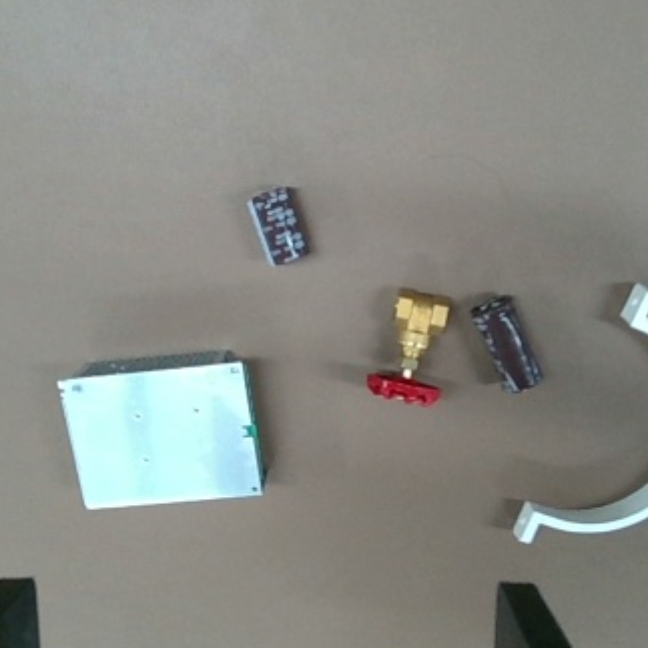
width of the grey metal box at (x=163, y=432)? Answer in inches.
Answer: The breadth of the grey metal box at (x=163, y=432) is about 5.2in.
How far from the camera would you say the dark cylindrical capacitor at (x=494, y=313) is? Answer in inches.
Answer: Looking through the camera, the dark cylindrical capacitor at (x=494, y=313) is about 20.4in away.
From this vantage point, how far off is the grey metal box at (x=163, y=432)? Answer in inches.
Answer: Looking through the camera, the grey metal box at (x=163, y=432) is about 21.1in away.
